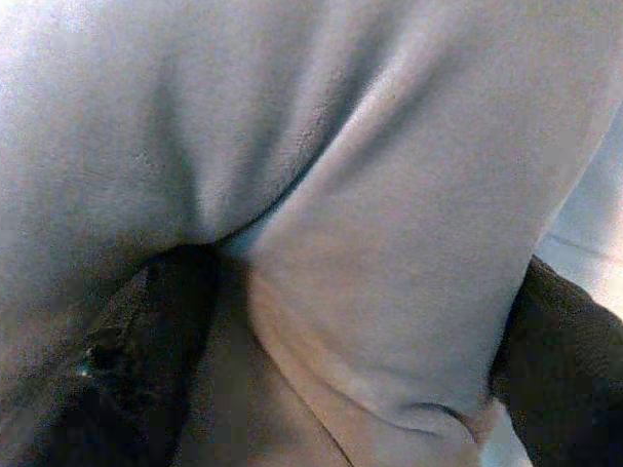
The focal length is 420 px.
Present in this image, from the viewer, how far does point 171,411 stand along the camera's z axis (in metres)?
0.07

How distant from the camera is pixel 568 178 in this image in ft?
0.22

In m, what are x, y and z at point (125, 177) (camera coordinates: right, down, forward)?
(-0.029, -0.009, 0.064)

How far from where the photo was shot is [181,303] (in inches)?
3.09

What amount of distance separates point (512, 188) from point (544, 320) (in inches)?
0.92

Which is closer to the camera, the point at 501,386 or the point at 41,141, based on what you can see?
the point at 41,141

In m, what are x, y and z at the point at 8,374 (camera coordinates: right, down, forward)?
(-0.052, 0.024, 0.071)

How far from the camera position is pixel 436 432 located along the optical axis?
8.2 cm

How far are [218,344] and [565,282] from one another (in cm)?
7.1

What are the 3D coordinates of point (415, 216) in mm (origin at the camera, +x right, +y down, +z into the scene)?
(16, -3, 65)

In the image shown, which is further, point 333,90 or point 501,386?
point 501,386

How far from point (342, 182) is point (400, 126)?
0.01 metres

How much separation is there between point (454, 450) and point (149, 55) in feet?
0.29

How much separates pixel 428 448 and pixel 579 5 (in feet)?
0.26

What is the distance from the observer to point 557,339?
66 mm

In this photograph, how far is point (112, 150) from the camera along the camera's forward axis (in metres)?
0.06

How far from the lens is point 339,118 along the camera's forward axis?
0.06 meters

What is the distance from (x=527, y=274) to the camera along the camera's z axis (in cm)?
7.6

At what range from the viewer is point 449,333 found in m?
0.07

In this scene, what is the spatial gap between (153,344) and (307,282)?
0.092 feet
